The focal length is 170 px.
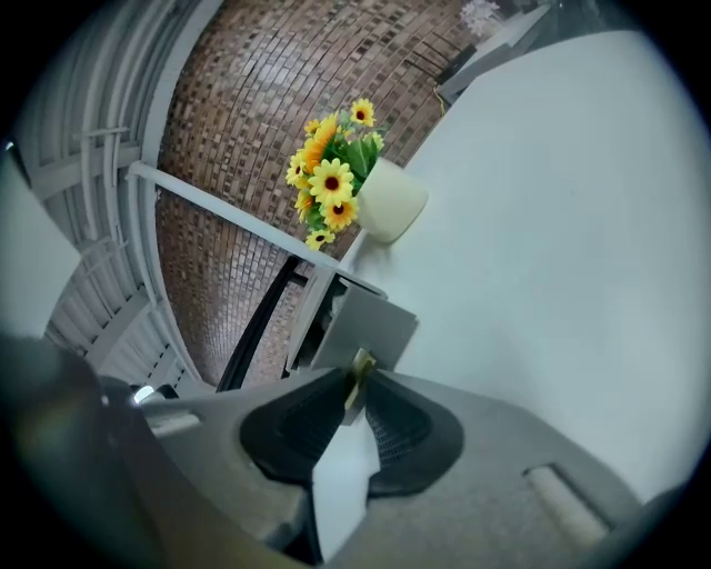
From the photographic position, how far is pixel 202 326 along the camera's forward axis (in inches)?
67.59

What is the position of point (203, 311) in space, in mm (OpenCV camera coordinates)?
(-1793, 332, 1559)

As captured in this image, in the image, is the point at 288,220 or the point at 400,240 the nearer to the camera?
the point at 400,240

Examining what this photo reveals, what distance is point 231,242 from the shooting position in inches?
43.61

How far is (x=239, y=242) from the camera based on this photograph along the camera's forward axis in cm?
111.3

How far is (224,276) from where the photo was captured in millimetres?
1280

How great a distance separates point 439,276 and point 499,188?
0.304 ft

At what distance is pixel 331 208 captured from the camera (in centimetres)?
15.6

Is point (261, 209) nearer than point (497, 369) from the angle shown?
No

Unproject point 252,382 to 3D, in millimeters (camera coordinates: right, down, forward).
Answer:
(-2059, 1975, 2737)

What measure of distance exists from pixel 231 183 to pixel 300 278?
79.9 cm

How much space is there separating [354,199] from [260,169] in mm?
1085

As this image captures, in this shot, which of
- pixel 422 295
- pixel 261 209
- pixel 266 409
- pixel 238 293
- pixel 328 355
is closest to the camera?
pixel 266 409

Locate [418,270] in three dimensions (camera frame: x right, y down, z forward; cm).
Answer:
(6.1, -1.3, 16.0)

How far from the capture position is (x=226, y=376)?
0.483 m

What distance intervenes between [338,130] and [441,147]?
0.612 feet

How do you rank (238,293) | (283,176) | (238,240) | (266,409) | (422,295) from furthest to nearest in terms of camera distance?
1. (238,293)
2. (238,240)
3. (283,176)
4. (422,295)
5. (266,409)

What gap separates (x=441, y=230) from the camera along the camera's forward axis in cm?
15.2

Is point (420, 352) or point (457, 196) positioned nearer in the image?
point (420, 352)

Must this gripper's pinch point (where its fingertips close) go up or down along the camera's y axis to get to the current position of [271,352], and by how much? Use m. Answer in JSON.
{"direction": "down", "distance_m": 0.865}

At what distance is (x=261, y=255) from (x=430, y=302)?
1.339 metres

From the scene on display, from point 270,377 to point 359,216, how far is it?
320.5 cm

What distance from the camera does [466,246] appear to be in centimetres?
11.8

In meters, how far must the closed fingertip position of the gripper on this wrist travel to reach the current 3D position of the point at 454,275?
0.102

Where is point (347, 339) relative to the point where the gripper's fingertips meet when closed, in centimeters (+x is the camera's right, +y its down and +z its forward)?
(0.0, -1.4, 0.8)

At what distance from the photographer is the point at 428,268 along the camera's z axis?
0.487 feet

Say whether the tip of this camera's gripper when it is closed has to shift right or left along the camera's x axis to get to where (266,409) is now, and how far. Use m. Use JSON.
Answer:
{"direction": "left", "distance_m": 0.030}
